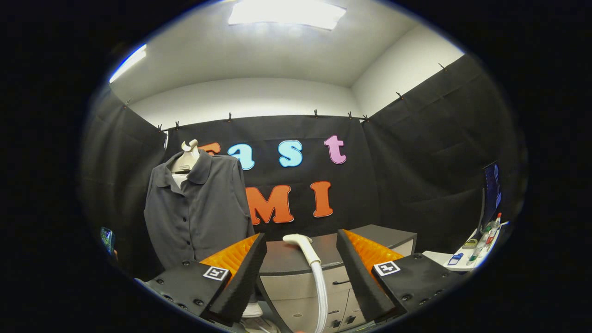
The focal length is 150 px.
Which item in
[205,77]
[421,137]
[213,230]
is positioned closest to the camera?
[213,230]

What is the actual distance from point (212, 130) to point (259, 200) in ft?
2.819

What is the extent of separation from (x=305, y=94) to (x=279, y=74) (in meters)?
0.629

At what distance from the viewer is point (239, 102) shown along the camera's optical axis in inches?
64.61

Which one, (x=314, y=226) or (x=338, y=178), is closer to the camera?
(x=314, y=226)

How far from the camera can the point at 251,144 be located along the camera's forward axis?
1.232 m

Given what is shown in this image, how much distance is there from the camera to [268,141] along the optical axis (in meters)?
1.272

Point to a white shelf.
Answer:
[439, 256]

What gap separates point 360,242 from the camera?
0.115 metres

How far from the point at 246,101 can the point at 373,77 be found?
1.923 metres

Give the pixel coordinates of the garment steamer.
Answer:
[303,245]

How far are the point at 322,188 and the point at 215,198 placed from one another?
939mm

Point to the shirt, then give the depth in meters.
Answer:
(199, 208), 0.408 meters

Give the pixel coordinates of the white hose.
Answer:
(320,291)

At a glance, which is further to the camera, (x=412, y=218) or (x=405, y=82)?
(x=405, y=82)

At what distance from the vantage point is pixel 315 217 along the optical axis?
117.8cm

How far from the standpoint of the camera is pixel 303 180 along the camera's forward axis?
123.6 centimetres

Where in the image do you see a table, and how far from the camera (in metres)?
(287, 263), 0.382 metres

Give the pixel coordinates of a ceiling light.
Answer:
[287, 13]

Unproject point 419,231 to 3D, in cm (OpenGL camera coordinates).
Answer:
(94.1, -53.4, -81.8)

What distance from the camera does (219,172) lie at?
472mm

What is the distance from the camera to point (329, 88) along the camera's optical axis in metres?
2.177

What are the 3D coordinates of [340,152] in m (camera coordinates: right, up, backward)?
(0.384, 0.220, -1.386)
